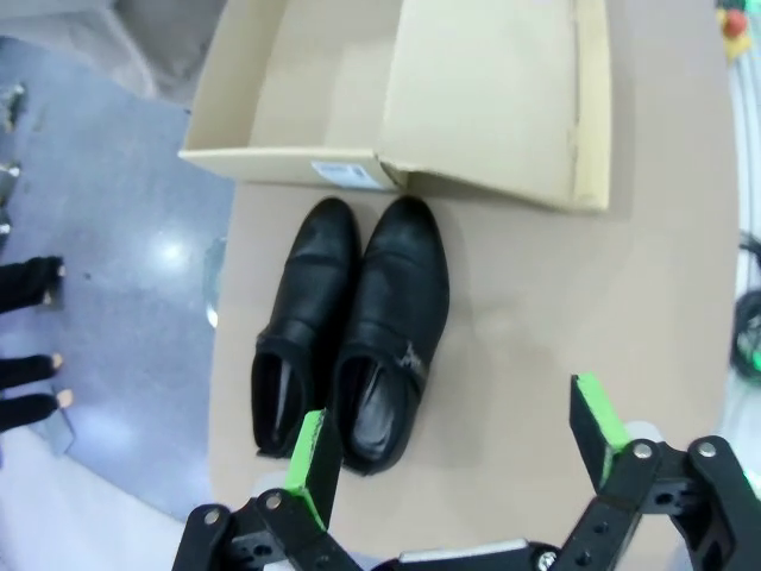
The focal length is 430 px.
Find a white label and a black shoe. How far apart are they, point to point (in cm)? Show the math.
White label: pixel (347, 175), depth ~ 40.1 cm
Black shoe: pixel (400, 309), depth ~ 39.0 cm
Difference across the image ~ 13.6 cm
Depth difference = 40.1 - 39.0 = 1.1 cm
Total distance = sqrt(difference across the image**2 + depth difference**2) = sqrt(13.6**2 + 1.1**2) = 13.6 cm
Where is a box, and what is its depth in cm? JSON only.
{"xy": [352, 94], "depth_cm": 47.2}
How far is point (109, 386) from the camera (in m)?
1.753
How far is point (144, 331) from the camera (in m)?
1.676
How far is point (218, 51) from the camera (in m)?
0.398
